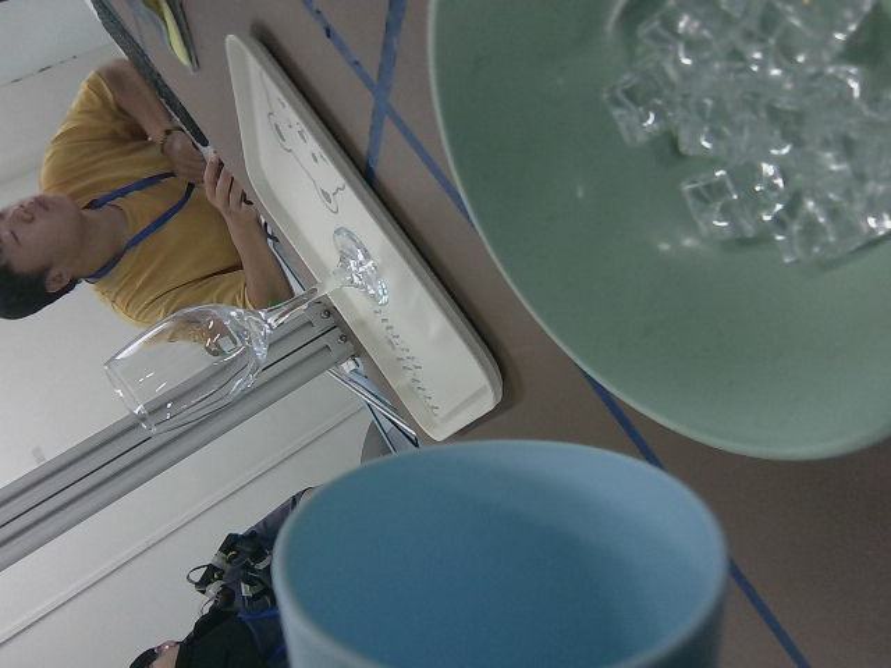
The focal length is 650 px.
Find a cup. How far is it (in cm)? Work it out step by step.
Position in the image: (397, 564)
Edge pixels: (274, 554), (726, 554)
Size in pixels = 726 - 274 = 452 px
True size ≈ 10.0 cm
Distance from the camera = focal length × true size / size in pixels = 650 × 10.0 / 452 = 14.4 cm
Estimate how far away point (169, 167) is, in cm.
144.3
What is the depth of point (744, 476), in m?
0.257
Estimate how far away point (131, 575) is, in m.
2.246
